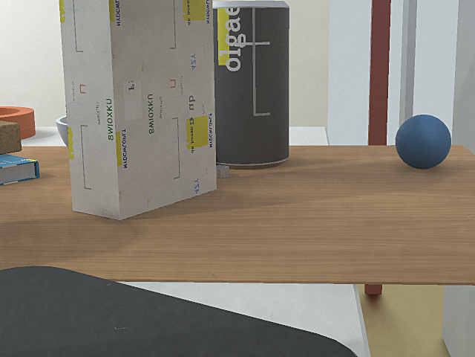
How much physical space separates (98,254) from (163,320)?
0.354 ft

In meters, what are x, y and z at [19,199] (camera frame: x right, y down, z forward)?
(-0.138, 0.013, 0.456)

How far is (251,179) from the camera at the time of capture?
1.651ft

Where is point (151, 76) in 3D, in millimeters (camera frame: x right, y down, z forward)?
(-49, -58, 410)

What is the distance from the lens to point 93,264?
1.092ft

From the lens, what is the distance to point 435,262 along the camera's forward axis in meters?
0.329

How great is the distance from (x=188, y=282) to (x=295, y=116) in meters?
0.740

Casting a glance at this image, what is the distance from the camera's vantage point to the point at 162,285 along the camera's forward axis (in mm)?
308

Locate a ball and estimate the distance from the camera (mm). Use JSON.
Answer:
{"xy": [423, 141], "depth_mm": 507}

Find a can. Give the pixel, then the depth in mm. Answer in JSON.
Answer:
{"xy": [251, 83], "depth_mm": 519}

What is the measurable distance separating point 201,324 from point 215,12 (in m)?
0.319

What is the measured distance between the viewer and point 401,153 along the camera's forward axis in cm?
52.2

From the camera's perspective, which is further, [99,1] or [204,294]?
[99,1]

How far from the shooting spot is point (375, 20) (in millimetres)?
2214

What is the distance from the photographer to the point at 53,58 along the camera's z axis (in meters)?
1.045

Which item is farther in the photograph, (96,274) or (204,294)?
(96,274)

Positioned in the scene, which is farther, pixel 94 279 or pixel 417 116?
pixel 417 116

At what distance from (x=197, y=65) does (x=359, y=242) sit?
157 mm

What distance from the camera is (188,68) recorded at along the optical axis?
436mm
